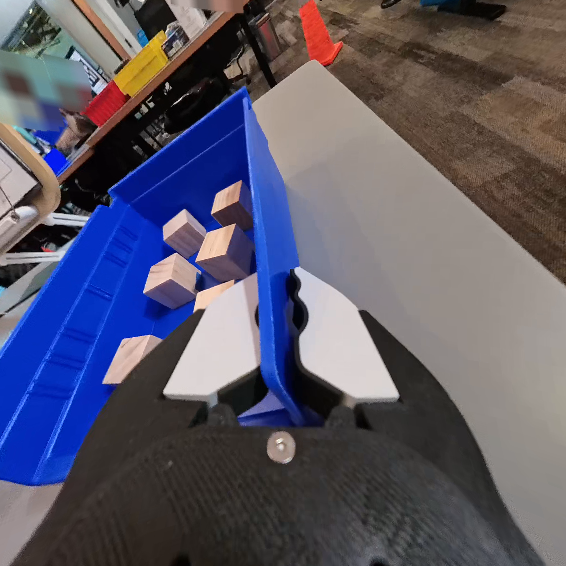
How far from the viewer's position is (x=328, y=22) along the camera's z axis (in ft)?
9.128

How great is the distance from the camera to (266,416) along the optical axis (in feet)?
0.464

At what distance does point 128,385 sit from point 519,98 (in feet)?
5.423

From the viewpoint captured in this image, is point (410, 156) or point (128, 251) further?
point (128, 251)

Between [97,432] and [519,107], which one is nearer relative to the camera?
[97,432]

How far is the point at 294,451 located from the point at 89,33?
7.566m

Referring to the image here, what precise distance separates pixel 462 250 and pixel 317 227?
120 millimetres

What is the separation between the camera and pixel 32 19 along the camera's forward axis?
176.45 inches

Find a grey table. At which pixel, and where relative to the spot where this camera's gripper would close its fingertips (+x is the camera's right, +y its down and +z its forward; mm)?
(398, 245), offset (89, -22, 37)

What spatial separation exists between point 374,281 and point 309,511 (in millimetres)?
156

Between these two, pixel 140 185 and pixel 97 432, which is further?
pixel 140 185

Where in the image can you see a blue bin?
(272,233)

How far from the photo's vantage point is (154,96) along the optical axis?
1.448 meters

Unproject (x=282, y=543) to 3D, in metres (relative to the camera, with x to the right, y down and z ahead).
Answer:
(0.000, 0.042, 0.039)

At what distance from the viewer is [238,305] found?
0.321ft

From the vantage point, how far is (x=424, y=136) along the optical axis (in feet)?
3.886

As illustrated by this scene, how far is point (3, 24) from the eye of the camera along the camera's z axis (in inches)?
174.32

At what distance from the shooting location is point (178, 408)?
0.201ft

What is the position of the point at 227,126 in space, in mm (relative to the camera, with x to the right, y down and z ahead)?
(-59, -168, 255)
